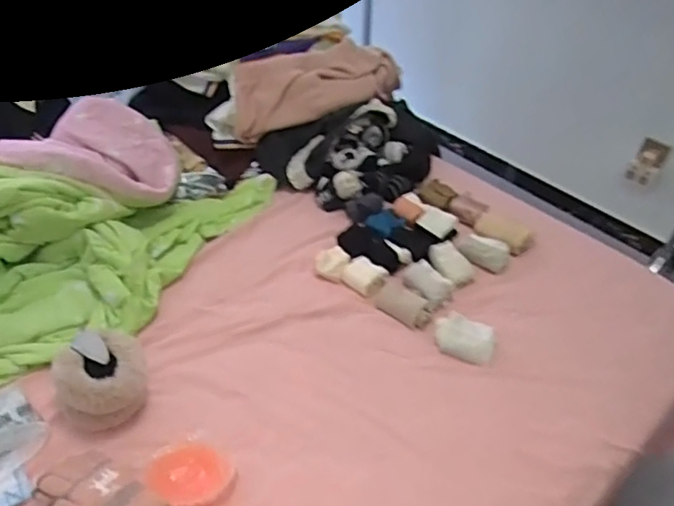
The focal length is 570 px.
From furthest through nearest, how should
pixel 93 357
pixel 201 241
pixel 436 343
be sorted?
pixel 201 241, pixel 436 343, pixel 93 357

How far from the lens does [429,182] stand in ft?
4.557

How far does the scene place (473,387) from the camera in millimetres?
976

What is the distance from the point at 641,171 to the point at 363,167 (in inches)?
47.73

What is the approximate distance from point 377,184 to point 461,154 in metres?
1.364

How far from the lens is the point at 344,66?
4.654 feet

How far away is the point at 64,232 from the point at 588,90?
1.707 meters

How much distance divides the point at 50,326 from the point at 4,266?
185 mm

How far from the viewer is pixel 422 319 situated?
1.071m

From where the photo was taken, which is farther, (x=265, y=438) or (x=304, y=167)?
(x=304, y=167)

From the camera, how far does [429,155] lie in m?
1.499

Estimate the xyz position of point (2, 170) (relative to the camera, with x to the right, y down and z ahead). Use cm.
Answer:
(-63.1, -15.6, 102.6)

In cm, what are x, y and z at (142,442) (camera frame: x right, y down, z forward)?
(-30.4, 29.5, 86.5)

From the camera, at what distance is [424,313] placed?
1073 mm

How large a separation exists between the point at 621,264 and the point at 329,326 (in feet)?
1.971

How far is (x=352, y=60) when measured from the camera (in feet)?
4.676

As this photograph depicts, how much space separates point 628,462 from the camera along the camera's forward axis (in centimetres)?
95.1

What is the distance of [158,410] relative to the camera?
0.926m

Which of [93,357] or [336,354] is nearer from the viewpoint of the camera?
[93,357]

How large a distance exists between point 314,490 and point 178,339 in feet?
1.262

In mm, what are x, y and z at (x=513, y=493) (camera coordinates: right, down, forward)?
(263, 359, 872)

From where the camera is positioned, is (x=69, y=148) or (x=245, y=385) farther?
(x=69, y=148)

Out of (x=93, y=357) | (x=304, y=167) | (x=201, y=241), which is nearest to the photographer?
(x=93, y=357)
